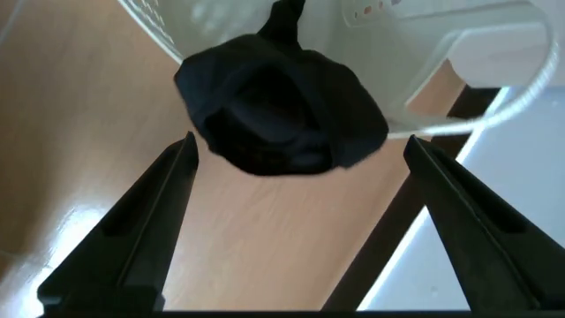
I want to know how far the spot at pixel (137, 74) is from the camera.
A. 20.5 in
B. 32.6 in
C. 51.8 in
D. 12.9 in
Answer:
A
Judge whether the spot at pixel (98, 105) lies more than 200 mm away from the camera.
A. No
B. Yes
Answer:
B
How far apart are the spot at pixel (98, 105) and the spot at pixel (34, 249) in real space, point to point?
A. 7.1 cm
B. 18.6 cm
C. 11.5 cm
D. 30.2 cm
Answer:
D
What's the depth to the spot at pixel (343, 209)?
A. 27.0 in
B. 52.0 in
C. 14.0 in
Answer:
A
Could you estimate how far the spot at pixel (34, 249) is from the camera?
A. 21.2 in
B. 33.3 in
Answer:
A
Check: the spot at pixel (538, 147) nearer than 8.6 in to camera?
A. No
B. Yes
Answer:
A
